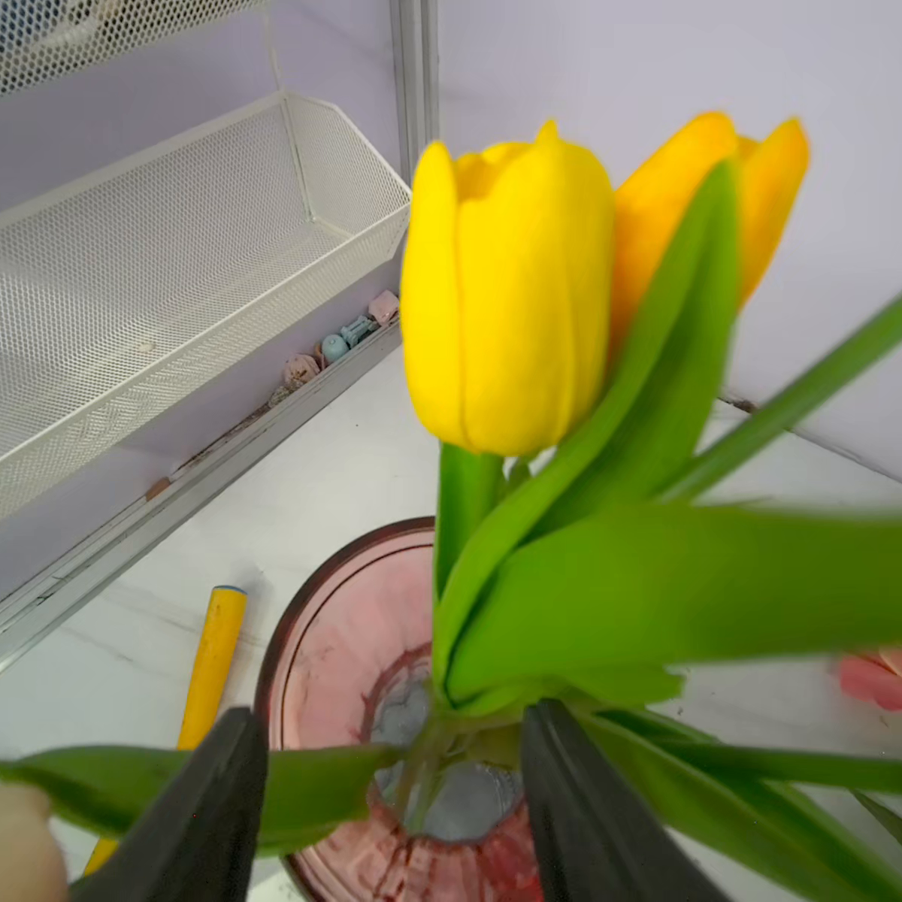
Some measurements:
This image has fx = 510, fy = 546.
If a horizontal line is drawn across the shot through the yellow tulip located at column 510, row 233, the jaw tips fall below it.
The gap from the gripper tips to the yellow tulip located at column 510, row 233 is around 0.08 m.
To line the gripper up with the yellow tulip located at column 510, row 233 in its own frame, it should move 0.01 m to the right and 0.08 m up.
